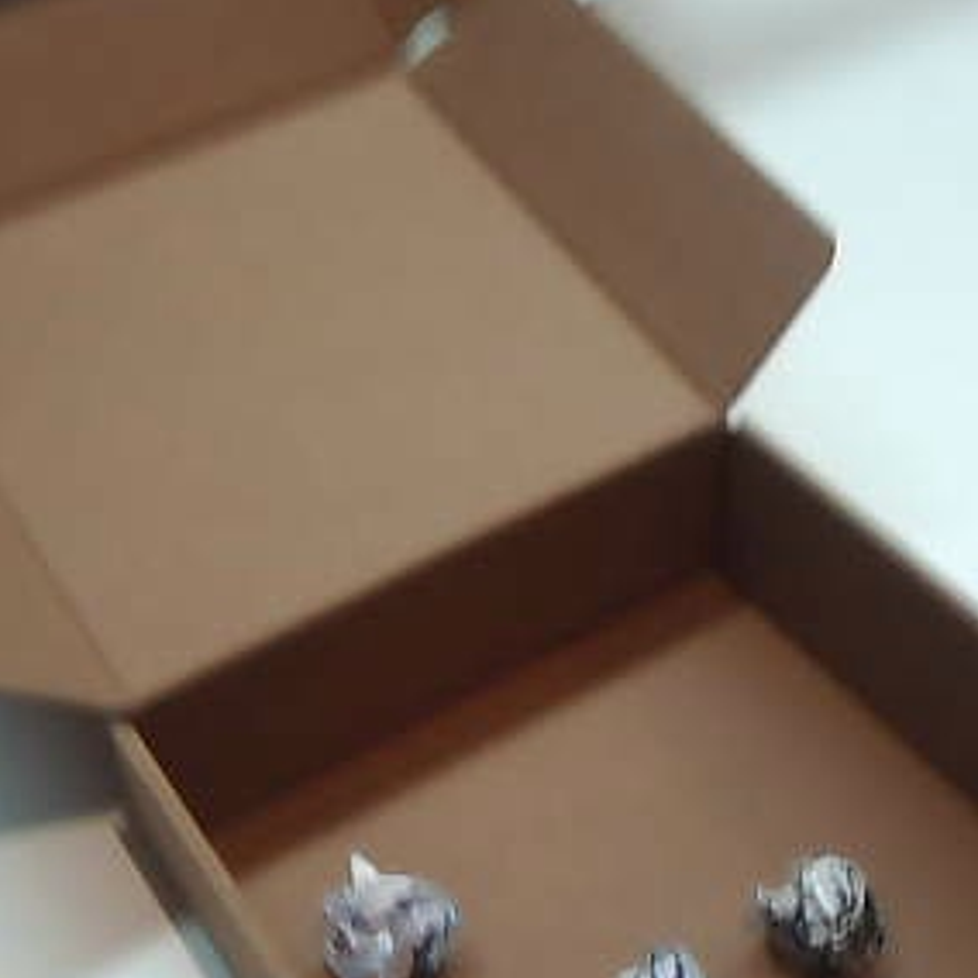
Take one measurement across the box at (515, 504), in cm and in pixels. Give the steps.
Physical size ≈ 23.3 cm
Endpoints: (129, 781), (804, 299)
Apparent size = √((804 − 129)² + (781 − 299)²) = 829 px
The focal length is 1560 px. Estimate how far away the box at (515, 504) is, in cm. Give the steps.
Depth = focal length × physical size ÷ apparent size = 1560 × 23.3 ÷ 829 = 43.8 cm
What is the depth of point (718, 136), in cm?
46.5
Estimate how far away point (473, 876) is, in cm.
42.8
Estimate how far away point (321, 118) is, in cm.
51.8
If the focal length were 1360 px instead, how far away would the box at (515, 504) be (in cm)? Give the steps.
Depth = focal length × physical size ÷ apparent size = 1360 × 23.3 ÷ 829 = 38.2 cm
